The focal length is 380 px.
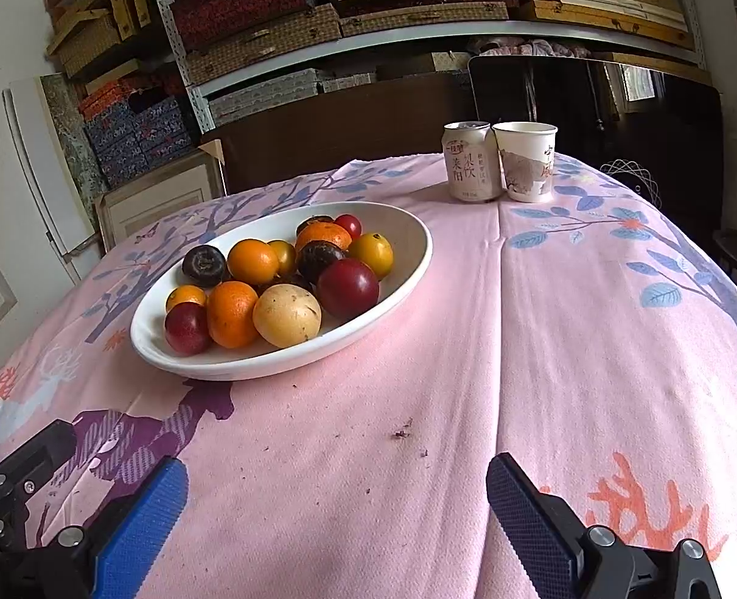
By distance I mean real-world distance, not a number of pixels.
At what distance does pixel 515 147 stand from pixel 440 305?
0.718 feet

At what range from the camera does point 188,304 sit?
0.250 m

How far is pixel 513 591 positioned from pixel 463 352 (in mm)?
139

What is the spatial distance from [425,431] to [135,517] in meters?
0.140

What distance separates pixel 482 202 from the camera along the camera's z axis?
413 mm

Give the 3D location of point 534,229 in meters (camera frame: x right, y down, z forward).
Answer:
(0.156, -0.070, 0.325)

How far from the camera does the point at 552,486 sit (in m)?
0.134

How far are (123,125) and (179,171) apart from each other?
438 millimetres

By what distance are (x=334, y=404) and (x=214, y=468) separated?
0.256ft

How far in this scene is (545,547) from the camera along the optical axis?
66 mm

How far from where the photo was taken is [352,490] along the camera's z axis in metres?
0.156

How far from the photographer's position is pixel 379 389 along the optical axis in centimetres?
20.8

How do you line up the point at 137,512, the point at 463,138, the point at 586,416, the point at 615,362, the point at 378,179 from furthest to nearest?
the point at 378,179, the point at 463,138, the point at 615,362, the point at 586,416, the point at 137,512

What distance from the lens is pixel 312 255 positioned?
0.861ft

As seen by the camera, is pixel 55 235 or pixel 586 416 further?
pixel 55 235

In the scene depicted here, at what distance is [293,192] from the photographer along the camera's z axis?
1.858 feet

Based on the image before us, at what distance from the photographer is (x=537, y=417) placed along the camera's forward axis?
166 millimetres

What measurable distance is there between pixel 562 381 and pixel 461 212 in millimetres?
253

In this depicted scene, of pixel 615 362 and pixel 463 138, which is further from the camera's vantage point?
pixel 463 138

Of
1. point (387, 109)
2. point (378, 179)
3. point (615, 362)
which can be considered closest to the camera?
point (615, 362)

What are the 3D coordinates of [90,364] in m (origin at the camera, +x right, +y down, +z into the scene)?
(-0.281, 0.056, 0.300)

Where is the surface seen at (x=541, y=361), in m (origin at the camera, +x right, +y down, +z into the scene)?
(0.099, 0.032, 0.196)

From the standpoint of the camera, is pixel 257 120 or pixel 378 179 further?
pixel 257 120
